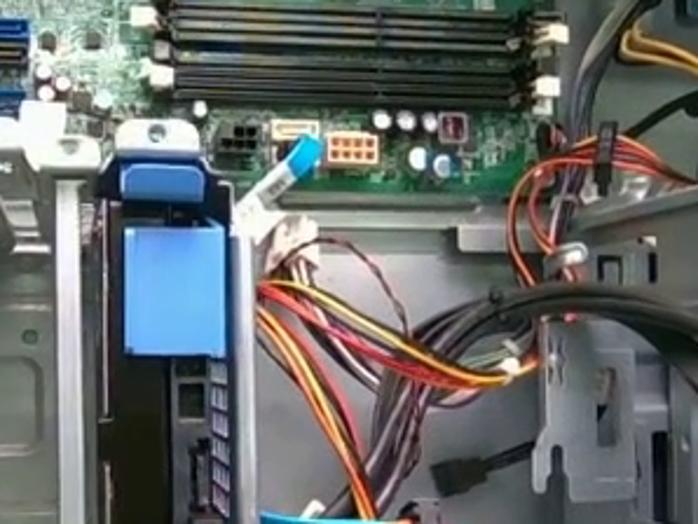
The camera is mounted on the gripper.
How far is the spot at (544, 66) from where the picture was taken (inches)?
13.8 in.
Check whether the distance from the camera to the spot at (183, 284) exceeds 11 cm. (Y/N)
Y.
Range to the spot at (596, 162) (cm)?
33.2 cm.
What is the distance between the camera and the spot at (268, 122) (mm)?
337 mm.
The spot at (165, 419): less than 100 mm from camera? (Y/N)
N.
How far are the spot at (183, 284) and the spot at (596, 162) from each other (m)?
0.189 m.
